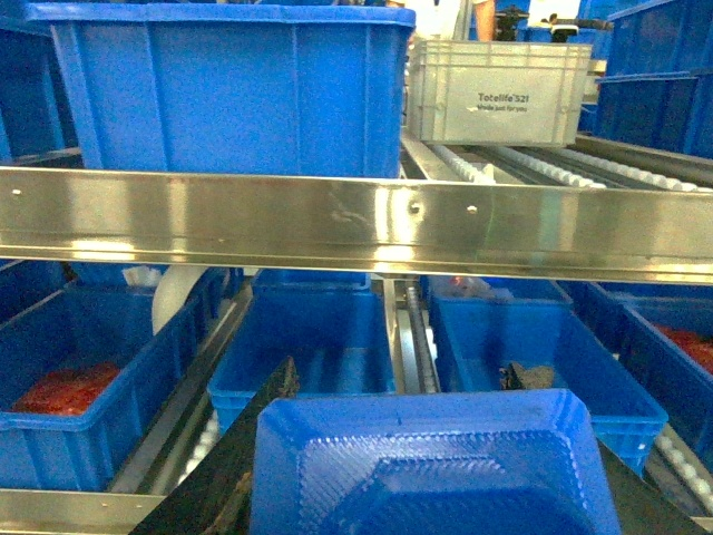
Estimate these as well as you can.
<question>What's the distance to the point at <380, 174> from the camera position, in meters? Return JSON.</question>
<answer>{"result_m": 0.456}</answer>
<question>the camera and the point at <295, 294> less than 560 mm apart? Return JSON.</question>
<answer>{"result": false}</answer>
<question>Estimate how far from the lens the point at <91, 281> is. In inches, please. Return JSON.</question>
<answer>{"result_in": 45.4}</answer>
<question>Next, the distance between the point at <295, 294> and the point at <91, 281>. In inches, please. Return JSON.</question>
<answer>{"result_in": 20.8}</answer>
